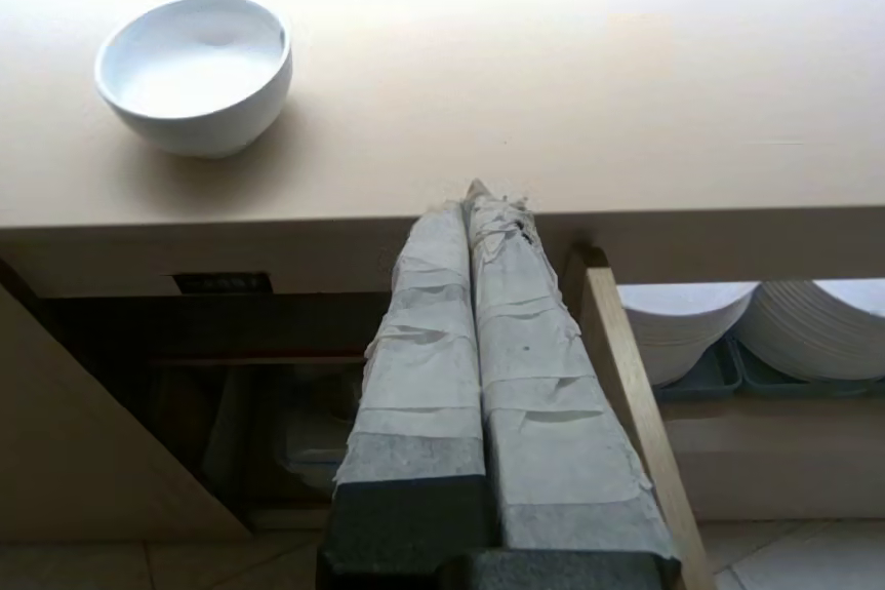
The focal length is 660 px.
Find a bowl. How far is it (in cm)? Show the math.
Pixel: (193, 65)
Edges: (95, 76), (290, 76)
Size in the image = 290 - 95 = 195 px
True size ≈ 11.3 cm
Depth = focal length × true size / size in the image = 660 × 11.3 / 195 = 38.2 cm
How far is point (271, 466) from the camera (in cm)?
105.9
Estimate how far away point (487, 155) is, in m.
0.400
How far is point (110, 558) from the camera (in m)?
1.137
